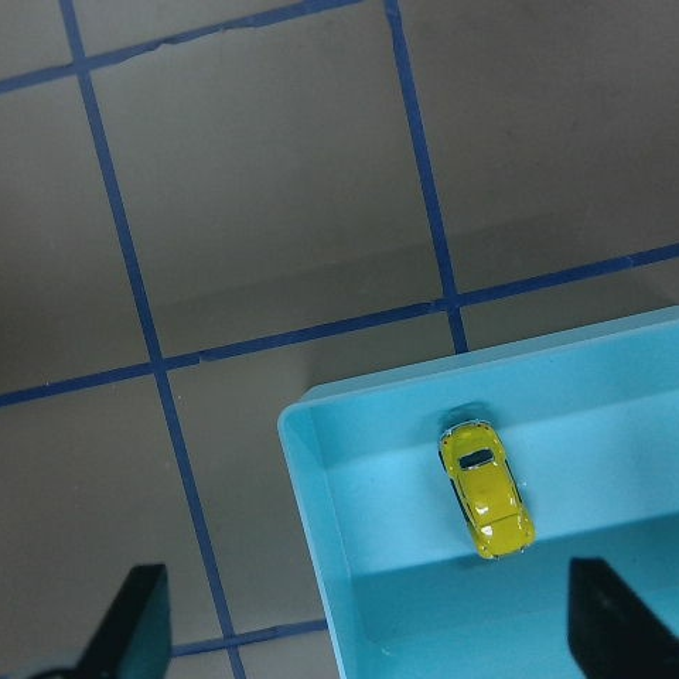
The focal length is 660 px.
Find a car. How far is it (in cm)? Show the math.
Pixel: (471, 451)
Edges: (460, 425), (512, 554)
Apparent size = sqrt((512 - 460)^2 + (554 - 425)^2) = 139 px
Physical size: about 10.8 cm
Depth = focal length * physical size / apparent size = 660 * 10.8 / 139 = 51.3 cm
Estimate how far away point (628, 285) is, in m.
0.502
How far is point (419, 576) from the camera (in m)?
0.541
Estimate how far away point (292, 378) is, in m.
0.530
